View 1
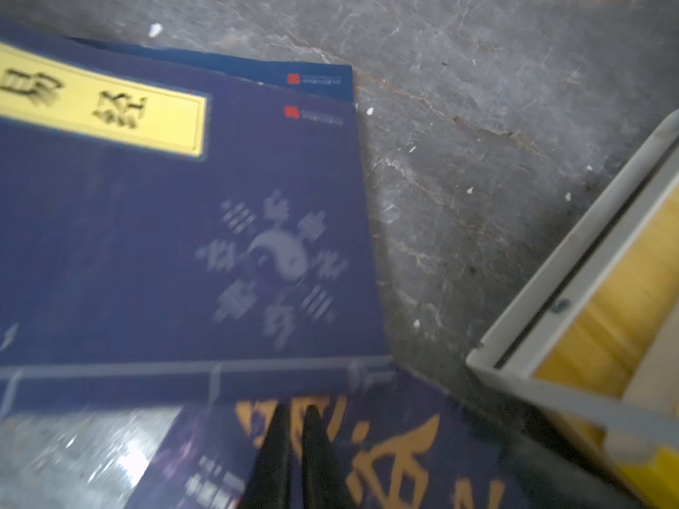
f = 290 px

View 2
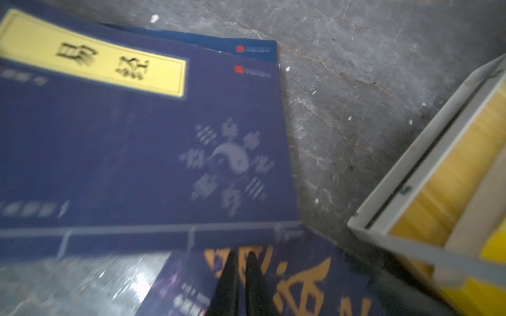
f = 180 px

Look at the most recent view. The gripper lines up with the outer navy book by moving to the left.
